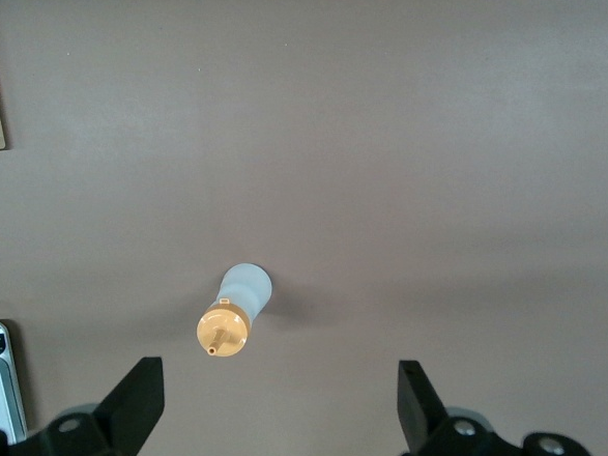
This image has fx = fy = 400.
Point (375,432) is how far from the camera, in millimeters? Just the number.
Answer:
607
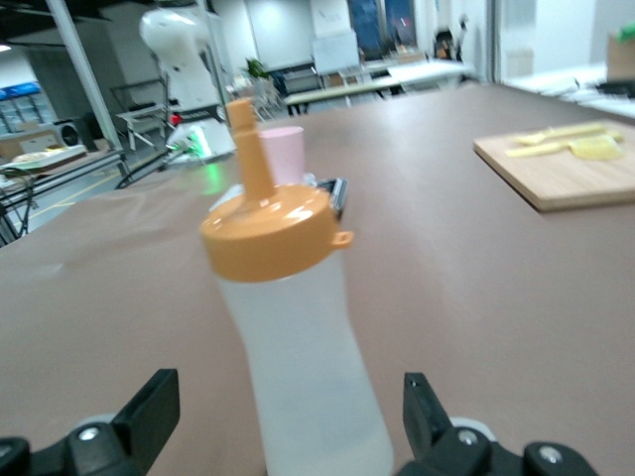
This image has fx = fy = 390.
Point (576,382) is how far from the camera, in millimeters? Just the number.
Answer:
237
